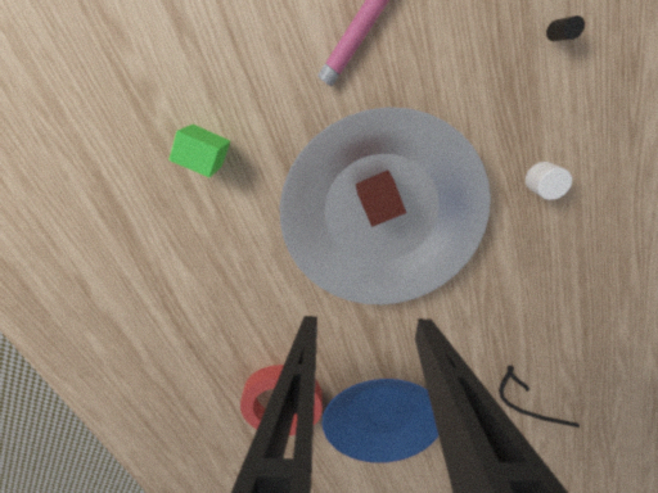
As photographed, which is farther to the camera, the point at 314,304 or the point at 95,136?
the point at 314,304

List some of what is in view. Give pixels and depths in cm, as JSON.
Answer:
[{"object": "plate", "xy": [397, 245], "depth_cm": 41.4}, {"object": "cylinder", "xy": [548, 180], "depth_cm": 35.6}, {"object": "block", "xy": [199, 149], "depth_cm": 32.8}, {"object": "cap", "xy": [566, 28], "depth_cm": 30.2}, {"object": "marker", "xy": [351, 40], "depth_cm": 31.6}, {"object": "cube", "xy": [381, 198], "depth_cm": 35.1}]

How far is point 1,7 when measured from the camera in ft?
1.047

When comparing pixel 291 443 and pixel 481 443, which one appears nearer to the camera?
pixel 481 443

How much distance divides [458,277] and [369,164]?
0.571 feet

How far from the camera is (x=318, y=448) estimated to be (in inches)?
22.41

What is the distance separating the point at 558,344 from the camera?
0.480 m

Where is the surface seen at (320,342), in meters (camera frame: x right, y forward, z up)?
(-0.011, 0.479, -0.123)

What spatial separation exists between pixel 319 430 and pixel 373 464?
114mm

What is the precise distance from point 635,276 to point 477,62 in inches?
12.49

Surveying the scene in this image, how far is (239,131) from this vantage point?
1.195 feet

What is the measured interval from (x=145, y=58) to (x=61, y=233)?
21.7cm

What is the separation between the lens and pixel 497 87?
0.347 meters

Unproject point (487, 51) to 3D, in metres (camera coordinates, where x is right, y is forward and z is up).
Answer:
(0.142, 0.334, 0.175)

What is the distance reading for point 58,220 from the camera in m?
0.405

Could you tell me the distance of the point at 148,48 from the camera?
0.333 metres

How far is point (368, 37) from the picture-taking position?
0.329m

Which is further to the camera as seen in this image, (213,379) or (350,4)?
(213,379)
